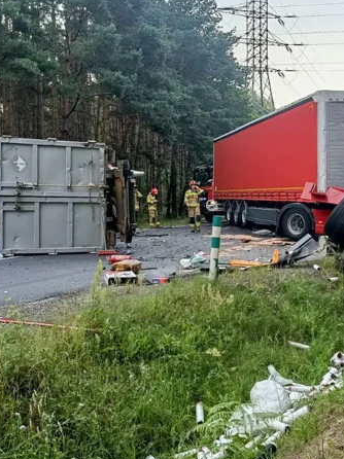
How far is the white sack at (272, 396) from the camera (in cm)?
361.1
